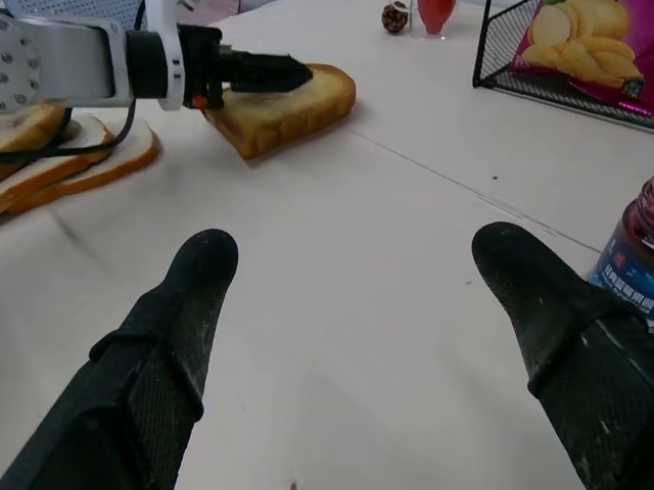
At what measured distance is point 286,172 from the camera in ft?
1.163

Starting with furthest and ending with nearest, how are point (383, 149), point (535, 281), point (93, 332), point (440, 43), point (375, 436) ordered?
1. point (440, 43)
2. point (383, 149)
3. point (93, 332)
4. point (375, 436)
5. point (535, 281)

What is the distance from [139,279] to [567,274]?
268 millimetres

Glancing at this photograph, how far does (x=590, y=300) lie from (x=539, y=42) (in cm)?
40.2

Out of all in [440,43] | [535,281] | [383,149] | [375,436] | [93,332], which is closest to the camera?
[535,281]

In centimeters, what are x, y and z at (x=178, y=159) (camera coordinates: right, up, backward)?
(-14.0, 8.4, -39.0)

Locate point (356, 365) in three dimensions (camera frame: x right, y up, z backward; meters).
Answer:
(0.018, -0.063, -0.212)

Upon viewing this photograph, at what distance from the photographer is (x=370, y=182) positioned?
0.332 metres

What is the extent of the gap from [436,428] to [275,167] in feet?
0.824

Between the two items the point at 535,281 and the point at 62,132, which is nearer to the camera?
the point at 535,281

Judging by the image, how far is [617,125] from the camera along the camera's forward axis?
1.181ft

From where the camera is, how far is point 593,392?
67 millimetres

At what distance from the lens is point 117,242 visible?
312 mm

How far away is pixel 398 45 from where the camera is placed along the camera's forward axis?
1.773 ft

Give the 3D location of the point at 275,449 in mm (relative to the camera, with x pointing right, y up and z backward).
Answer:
(-22, -95, -187)

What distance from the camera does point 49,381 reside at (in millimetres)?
231

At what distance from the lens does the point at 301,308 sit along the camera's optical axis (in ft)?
0.798

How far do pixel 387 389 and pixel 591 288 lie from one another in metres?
0.142

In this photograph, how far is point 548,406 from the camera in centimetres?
8.1

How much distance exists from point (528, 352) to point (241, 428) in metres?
0.152

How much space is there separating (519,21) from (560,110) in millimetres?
108

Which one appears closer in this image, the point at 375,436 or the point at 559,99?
the point at 375,436

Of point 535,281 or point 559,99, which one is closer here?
point 535,281
